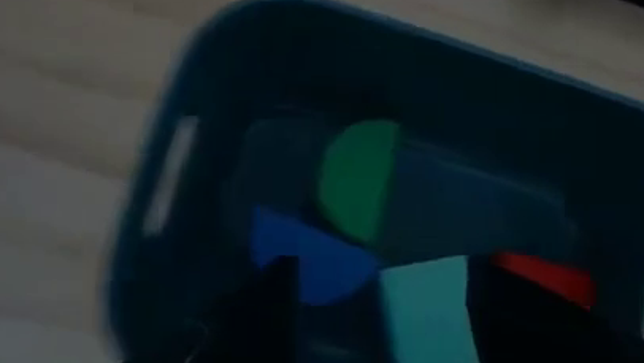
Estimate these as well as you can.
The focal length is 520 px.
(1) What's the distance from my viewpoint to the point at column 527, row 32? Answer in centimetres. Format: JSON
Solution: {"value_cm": 20.4}
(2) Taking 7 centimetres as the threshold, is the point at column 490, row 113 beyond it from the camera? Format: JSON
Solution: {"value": true}
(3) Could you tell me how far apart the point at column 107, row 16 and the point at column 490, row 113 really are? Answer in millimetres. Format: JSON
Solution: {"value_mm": 138}
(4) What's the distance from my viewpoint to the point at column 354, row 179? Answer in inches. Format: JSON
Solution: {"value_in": 6.3}
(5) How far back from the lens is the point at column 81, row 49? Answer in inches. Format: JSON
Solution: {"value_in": 7.3}
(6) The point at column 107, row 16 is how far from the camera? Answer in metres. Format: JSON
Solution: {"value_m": 0.188}
